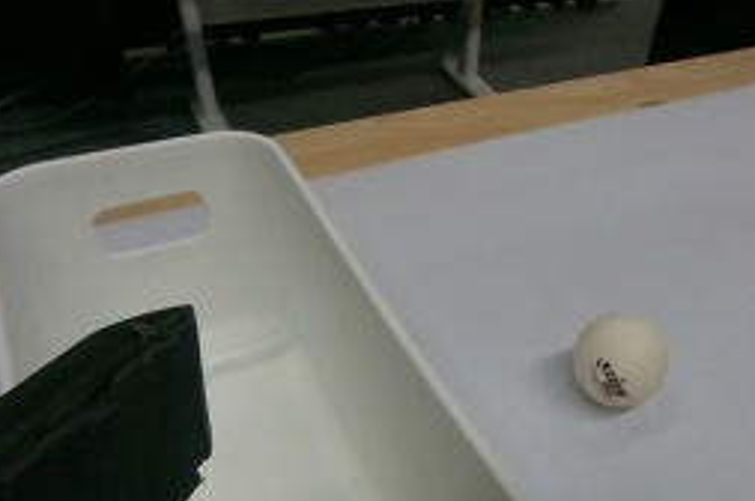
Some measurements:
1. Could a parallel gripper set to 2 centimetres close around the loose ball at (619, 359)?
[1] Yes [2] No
2
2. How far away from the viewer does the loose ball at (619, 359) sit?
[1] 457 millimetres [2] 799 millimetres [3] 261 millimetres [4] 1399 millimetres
3
